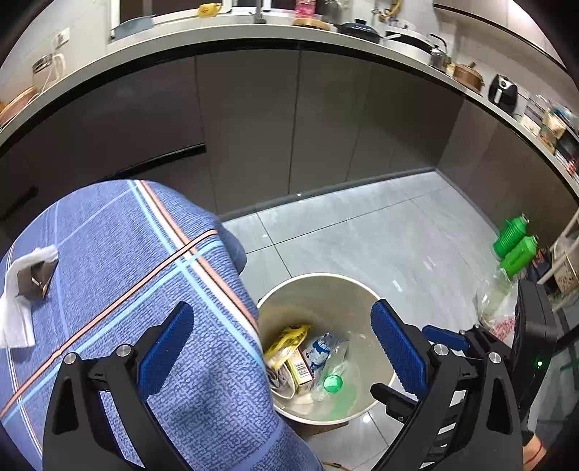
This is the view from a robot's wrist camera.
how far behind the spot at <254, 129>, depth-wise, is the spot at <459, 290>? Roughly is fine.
12 centimetres
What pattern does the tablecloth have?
It has a small speckled print crossed by straight stripes.
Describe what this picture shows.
A robot gripper is above a kitchen floor, with a round bin holding some rubbish beside a cloth-covered table and a curved counter with cabinets behind.
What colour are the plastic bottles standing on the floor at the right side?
Green and clear
